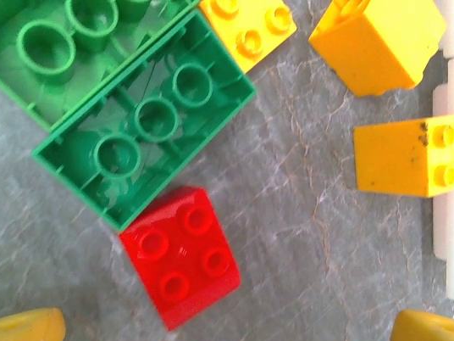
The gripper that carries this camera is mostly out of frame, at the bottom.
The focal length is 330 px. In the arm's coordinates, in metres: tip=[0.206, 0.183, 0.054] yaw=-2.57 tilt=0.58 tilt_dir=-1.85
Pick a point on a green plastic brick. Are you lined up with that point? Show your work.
Green plastic brick: at (117, 152)
Where the gripper would land: (197, 295)
Offset right in the image ≈ -0.025 m
Offset up in the image ≈ 0.050 m
Image right, in the arm's axes = (cos(yaw), sin(yaw)) = (cos(-2.57), sin(-2.57)) = (-0.841, -0.541)
Image up, in the arm's axes = (-sin(yaw), cos(yaw)) = (0.541, -0.841)
Move = offset right × image right + offset up × image up = -0.025 × (-0.841, -0.541) + 0.050 × (0.541, -0.841) = (0.048, -0.029) m
New position = tip + move = (0.206, 0.183) + (0.048, -0.029) = (0.254, 0.154) m
Distance to move = √(0.048² + (-0.029)²) = 0.056 m
Lined up (within 0.02 m)? 0.056 ≥ 0.02, so no
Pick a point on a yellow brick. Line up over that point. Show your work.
Yellow brick: at (379, 44)
Where the gripper would land: (197, 295)
Offset right in the image ≈ 0.070 m
Offset up in the image ≈ 0.092 m
Image right, in the arm's axes = (cos(yaw), sin(yaw)) = (cos(-2.57), sin(-2.57)) = (-0.841, -0.541)
Image up, in the arm's axes = (-sin(yaw), cos(yaw)) = (0.541, -0.841)
Move = offset right × image right + offset up × image up = 0.070 × (-0.841, -0.541) + 0.092 × (0.541, -0.841) = (-0.009, -0.115) m
New position = tip + move = (0.206, 0.183) + (-0.009, -0.115) = (0.197, 0.068) m
Distance to move = √((-0.009)² + (-0.115)²) = 0.115 m
Lined up to begin with (within 0.02 m)? 0.115 ≥ 0.02, so no
